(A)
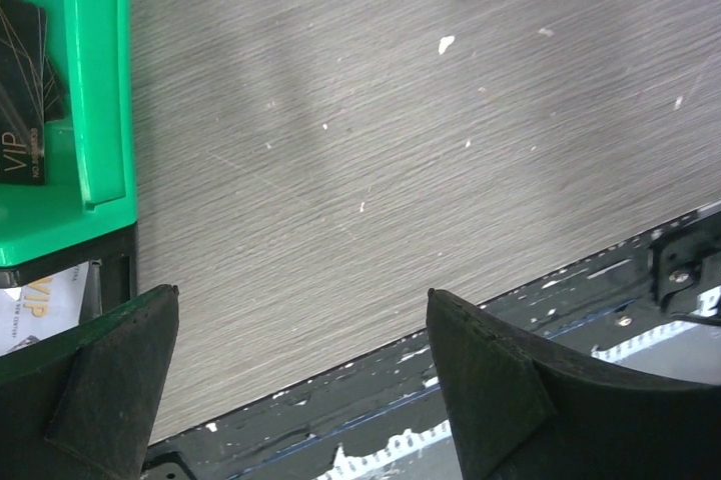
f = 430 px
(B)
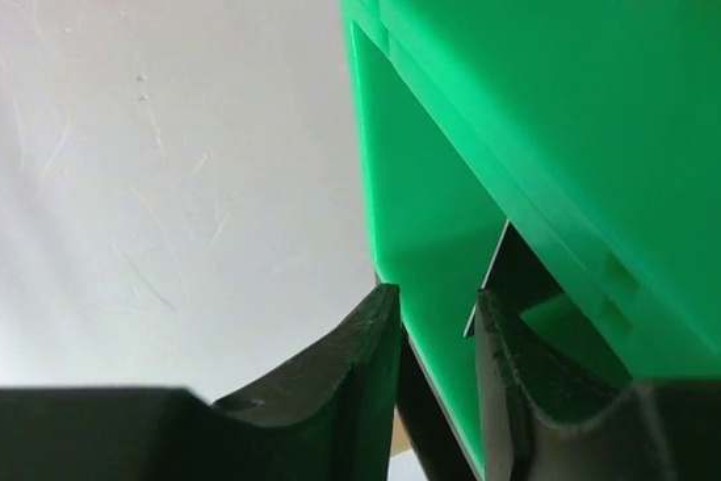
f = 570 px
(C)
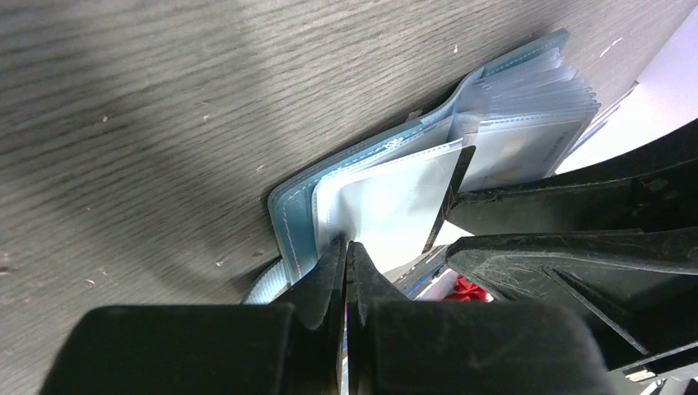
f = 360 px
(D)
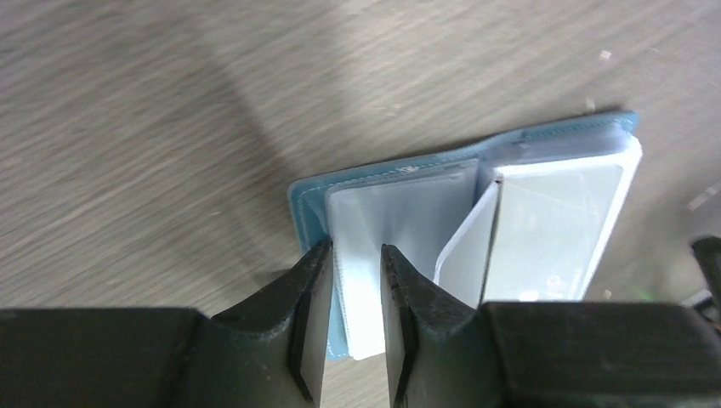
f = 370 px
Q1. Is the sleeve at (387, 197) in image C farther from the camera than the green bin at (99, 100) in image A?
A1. no

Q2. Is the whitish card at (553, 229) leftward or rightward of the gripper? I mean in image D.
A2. right

